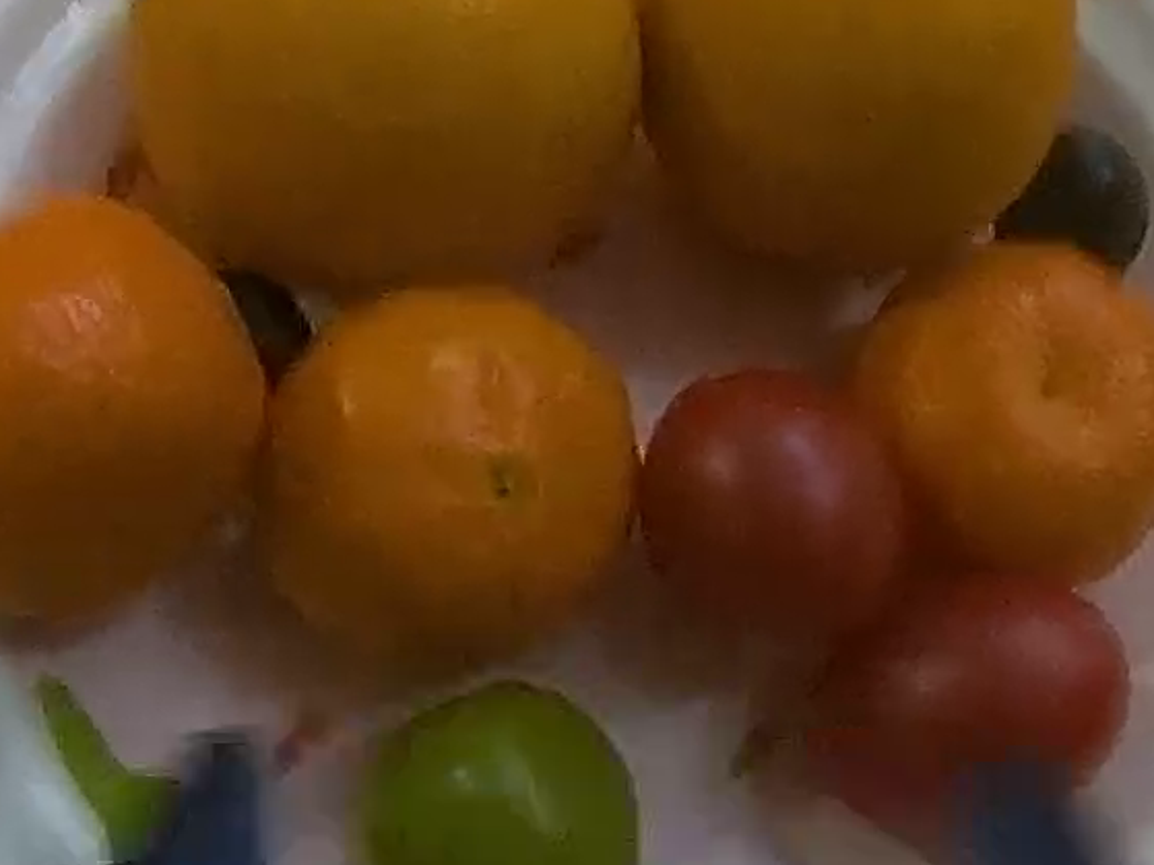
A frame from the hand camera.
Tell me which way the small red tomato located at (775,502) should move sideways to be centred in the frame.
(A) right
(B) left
(B)
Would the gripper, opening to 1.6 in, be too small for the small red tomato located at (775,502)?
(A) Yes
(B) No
(B)
